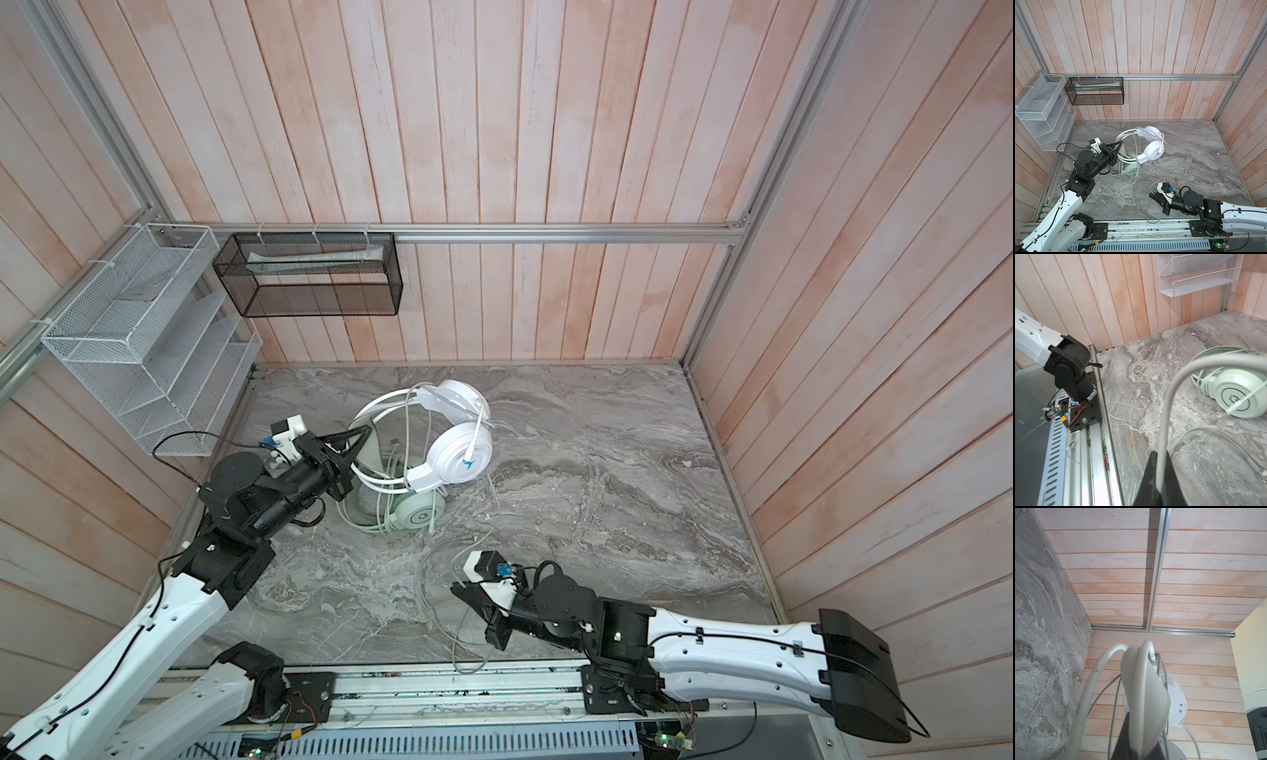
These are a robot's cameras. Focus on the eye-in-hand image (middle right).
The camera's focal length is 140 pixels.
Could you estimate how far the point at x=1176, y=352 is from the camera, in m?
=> That's 0.500 metres.
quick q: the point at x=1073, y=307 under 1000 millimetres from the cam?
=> yes
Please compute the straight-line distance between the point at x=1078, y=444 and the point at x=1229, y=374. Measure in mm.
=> Just about 333 millimetres.
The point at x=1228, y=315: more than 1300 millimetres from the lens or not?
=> no
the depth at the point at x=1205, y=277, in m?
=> 0.514 metres from the camera.
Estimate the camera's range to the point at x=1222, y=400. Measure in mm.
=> Around 275 millimetres.
